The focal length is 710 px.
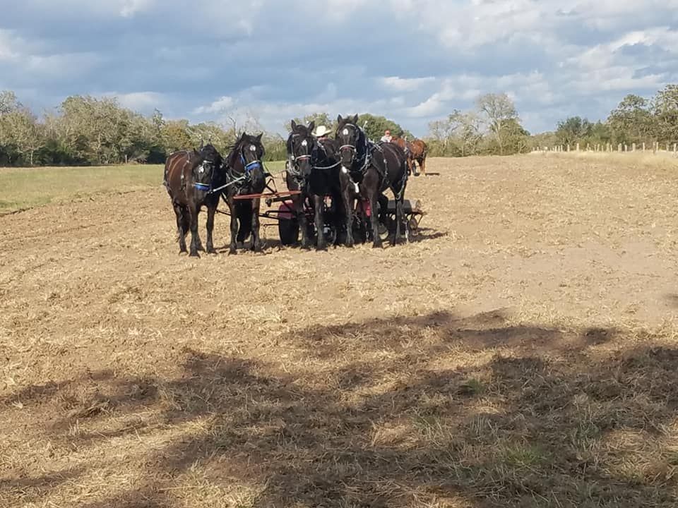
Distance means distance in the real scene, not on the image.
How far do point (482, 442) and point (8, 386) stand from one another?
417 centimetres

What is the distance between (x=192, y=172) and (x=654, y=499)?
10.1 meters

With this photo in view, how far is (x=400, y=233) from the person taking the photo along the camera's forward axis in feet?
47.6

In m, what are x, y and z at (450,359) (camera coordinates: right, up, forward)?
(1.00, -0.95, 6.44)

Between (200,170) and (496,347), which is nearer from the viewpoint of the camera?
(496,347)

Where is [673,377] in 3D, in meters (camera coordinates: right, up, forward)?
(2.65, -0.98, 5.65)

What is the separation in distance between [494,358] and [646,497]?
251 centimetres

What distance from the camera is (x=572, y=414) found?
198 inches

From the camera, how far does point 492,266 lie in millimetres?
10969

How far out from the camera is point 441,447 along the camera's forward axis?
4.55 m

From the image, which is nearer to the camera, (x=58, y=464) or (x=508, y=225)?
(x=58, y=464)

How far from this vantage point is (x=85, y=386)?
611cm

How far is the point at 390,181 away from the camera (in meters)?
13.5

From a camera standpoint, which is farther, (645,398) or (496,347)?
(496,347)

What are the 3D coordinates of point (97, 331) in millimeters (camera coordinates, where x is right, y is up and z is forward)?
(-2644, -848, 7820)

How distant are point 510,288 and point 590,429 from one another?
4.74 metres

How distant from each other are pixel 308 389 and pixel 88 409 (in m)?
1.74

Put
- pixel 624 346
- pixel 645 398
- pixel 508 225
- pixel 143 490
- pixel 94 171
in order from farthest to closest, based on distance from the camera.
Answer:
pixel 94 171 > pixel 508 225 > pixel 624 346 > pixel 645 398 > pixel 143 490

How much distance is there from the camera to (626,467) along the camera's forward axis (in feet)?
13.7

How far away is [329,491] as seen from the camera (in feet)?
13.3

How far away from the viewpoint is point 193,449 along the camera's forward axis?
186 inches

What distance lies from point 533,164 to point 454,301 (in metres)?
34.9

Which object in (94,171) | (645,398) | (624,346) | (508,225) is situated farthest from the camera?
(94,171)
